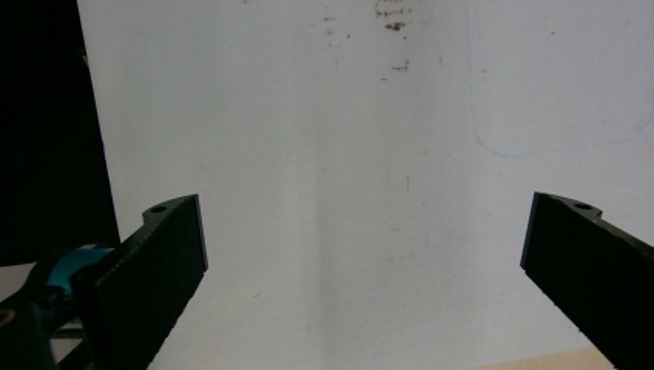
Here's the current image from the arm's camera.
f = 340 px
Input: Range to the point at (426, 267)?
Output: Approximately 11.6 inches.
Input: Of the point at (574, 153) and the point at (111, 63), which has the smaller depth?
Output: The point at (111, 63).
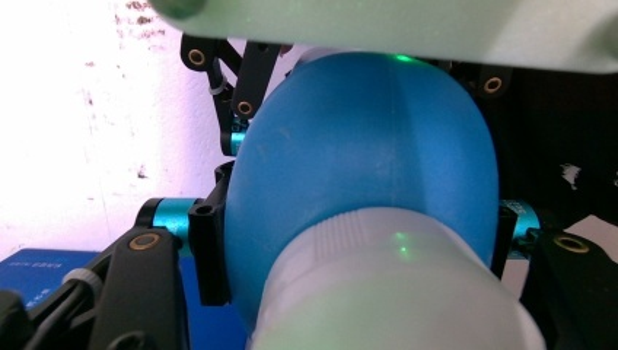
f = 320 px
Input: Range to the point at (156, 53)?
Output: Approximately 10.4 inches.
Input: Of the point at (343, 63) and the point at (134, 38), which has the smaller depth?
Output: The point at (343, 63).
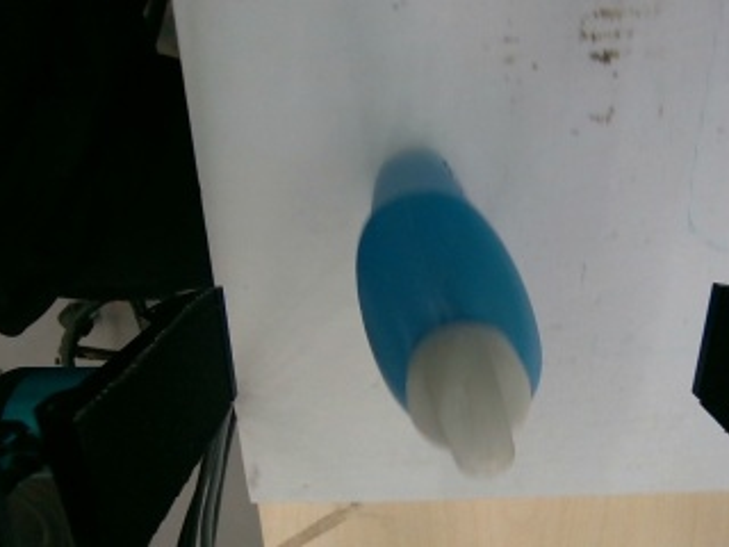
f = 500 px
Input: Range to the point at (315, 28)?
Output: Approximately 10.8 inches.
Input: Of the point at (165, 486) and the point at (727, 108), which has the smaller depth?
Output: The point at (165, 486).
